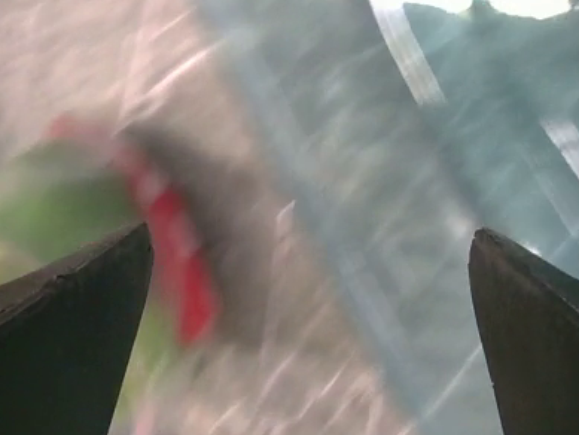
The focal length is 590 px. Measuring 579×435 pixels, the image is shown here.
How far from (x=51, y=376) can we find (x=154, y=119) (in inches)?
12.58

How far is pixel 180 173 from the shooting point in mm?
399

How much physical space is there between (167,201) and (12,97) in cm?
24.0

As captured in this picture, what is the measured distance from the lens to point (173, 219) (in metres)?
0.352

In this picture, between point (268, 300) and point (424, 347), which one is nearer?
point (424, 347)

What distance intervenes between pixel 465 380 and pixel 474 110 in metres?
0.139

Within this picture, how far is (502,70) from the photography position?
25.8 cm

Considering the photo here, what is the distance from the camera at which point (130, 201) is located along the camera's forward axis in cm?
34.1

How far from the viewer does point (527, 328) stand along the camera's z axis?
10.4 cm

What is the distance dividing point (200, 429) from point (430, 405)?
0.195 m

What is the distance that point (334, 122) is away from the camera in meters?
0.318

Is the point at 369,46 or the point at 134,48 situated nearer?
the point at 369,46

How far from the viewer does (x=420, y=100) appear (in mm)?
285

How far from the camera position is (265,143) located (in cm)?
35.0

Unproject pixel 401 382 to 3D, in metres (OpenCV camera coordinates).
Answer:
(0.062, 0.090, 0.328)

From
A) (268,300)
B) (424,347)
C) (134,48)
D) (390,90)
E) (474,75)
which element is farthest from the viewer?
(134,48)

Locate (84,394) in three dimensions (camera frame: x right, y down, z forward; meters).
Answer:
(-0.039, 0.033, 0.117)

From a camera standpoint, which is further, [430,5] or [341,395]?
[341,395]

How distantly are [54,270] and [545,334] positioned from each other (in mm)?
89

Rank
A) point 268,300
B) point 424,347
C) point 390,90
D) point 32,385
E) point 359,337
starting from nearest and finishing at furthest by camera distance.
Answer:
point 32,385 < point 390,90 < point 424,347 < point 359,337 < point 268,300

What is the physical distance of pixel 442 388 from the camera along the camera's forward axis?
313mm

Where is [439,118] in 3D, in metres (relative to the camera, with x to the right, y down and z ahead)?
(0.074, -0.049, 0.281)

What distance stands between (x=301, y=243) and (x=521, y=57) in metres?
0.163
